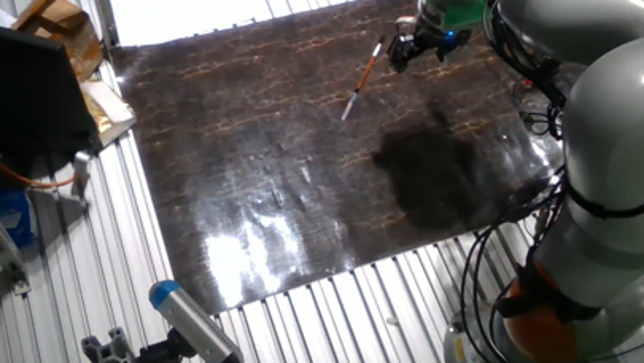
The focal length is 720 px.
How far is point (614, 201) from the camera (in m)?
0.79
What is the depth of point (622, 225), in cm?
81.7
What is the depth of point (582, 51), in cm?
84.9
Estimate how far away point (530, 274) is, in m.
0.96
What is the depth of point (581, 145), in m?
0.75
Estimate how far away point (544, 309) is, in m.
0.94
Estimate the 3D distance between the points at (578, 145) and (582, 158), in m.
0.02
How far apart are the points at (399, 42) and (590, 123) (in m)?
0.55
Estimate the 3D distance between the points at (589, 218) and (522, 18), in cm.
25.2
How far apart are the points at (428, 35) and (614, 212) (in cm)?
50.6
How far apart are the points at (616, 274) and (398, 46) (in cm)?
54.2
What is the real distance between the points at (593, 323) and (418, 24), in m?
0.56
